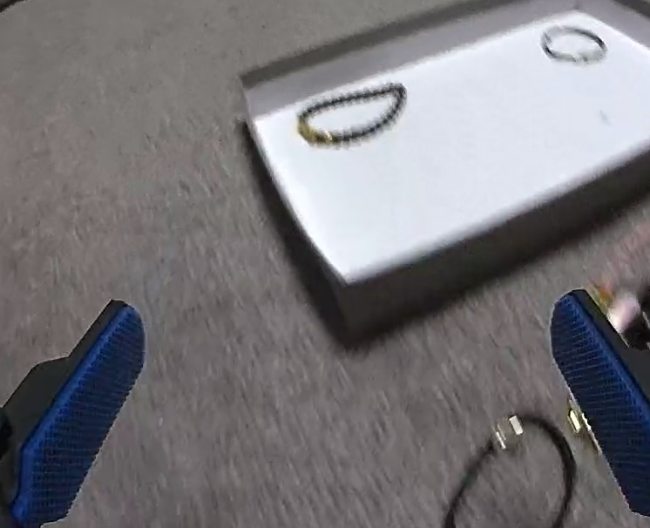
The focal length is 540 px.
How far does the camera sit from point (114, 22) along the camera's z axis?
1.636ft

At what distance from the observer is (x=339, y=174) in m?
0.295

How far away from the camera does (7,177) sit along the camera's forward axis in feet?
1.112

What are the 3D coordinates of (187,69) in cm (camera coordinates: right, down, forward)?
(-11.3, -15.4, 40.5)

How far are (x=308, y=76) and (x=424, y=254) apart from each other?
188 millimetres

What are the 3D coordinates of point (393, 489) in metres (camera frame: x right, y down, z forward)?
(0.022, 0.079, 0.174)

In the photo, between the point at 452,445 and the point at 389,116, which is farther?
the point at 389,116

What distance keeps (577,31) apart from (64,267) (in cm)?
38.8

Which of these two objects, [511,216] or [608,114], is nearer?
[511,216]

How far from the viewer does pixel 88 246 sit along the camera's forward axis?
0.284 metres

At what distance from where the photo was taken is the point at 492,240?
0.687 ft

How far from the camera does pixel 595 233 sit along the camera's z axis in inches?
9.13

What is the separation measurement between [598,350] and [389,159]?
0.220 m

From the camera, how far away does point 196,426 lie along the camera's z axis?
20.4 cm

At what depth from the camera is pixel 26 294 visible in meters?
0.265

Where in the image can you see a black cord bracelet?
(511, 492)

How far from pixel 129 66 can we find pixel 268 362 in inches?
12.86

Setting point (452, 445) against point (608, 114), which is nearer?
point (452, 445)
